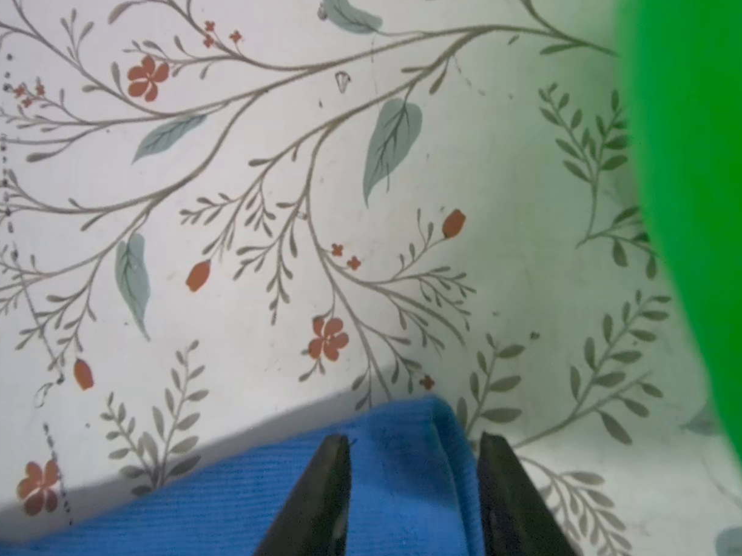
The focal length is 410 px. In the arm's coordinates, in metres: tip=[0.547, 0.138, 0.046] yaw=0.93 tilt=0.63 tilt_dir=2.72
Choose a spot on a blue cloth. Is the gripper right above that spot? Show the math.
Blue cloth: at (173, 543)
Spot straight below the gripper: (420, 432)
Offset right in the picture ≈ -0.072 m
Offset up in the picture ≈ -0.031 m
Picture right, in the arm's axes = (cos(yaw), sin(yaw)) = (cos(0.93), sin(0.93)) = (0.598, 0.802)
Picture up, in the arm's axes = (-sin(yaw), cos(yaw)) = (-0.802, 0.598)
Move = offset right × picture right + offset up × picture up = -0.072 × (0.598, 0.802) + (-0.031) × (-0.802, 0.598) = (-0.018, -0.076) m
New position = tip + move = (0.547, 0.138) + (-0.018, -0.076) = (0.529, 0.062) m
Length of the move = √((-0.018)² + (-0.076)²) = 0.078 m
Lined up (within 0.02 m)? 0.078 ≥ 0.02, so no
